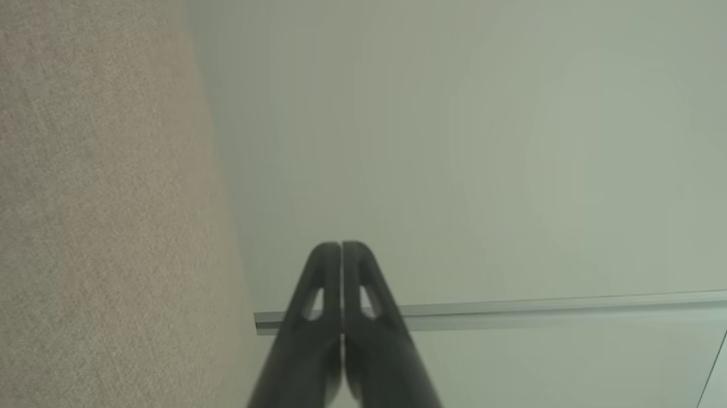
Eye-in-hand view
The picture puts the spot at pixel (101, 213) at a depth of 24 cm.
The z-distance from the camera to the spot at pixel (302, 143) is 80 cm.
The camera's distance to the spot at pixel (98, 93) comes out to 24 cm.
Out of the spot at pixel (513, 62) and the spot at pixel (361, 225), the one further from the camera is the spot at pixel (361, 225).
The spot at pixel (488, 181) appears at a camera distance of 84 cm.
